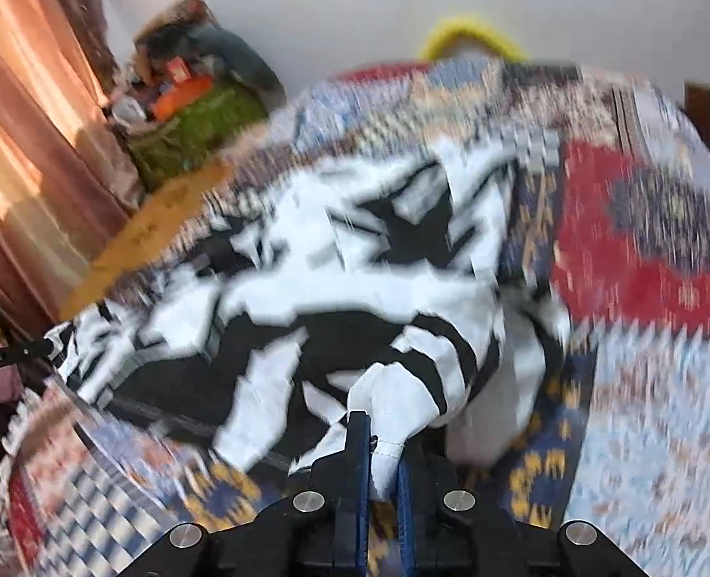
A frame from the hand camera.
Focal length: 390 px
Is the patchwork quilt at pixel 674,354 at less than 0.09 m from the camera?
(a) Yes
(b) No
(b)
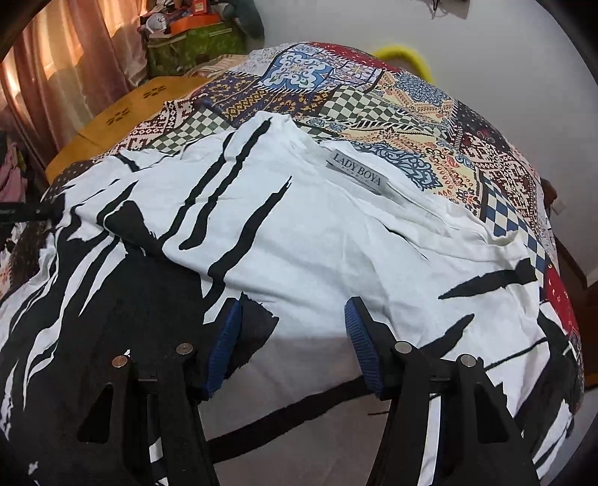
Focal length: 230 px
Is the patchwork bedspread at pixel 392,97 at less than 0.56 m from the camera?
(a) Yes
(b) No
(a)
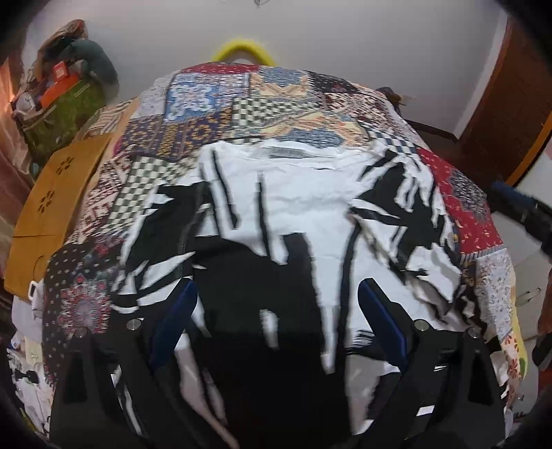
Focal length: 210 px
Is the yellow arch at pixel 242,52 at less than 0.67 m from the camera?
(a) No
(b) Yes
(a)
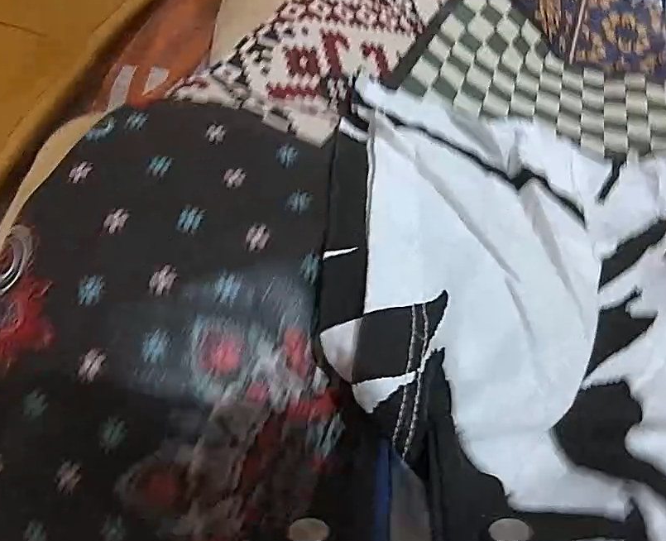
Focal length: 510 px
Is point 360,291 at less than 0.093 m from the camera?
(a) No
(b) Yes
(a)
